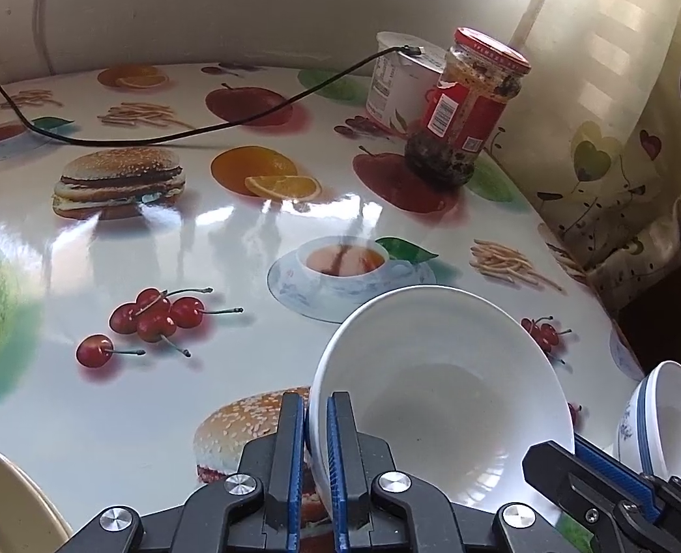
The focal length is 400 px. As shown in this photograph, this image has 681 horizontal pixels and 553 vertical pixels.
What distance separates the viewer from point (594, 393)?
244mm

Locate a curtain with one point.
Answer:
(640, 95)

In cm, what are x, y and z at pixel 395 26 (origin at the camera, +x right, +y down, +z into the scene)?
(7.6, -31.9, 43.5)

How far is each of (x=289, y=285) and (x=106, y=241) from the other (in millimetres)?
113

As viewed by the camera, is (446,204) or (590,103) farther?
(590,103)

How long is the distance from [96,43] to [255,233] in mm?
321

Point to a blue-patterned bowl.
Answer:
[672,421]

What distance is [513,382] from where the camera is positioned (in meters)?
0.16

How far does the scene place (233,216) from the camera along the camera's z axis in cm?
24.8

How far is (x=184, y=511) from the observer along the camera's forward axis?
2.56 inches

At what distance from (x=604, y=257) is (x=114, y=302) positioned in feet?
1.90

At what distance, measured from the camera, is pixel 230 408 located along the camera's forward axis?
170 millimetres

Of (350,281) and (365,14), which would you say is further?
(365,14)

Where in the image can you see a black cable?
(182, 135)

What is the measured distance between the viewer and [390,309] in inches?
5.79

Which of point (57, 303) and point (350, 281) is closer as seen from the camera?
point (57, 303)

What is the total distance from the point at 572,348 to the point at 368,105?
306 millimetres

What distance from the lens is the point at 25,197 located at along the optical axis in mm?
207

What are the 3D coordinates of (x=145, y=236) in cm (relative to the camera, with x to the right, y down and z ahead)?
(-11.5, -2.5, 21.7)

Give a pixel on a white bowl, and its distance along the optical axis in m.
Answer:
(451,388), 0.158 m

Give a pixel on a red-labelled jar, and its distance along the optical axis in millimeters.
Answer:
(464,114), 290 millimeters

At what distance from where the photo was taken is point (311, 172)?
0.990 feet

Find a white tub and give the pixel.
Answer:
(395, 75)
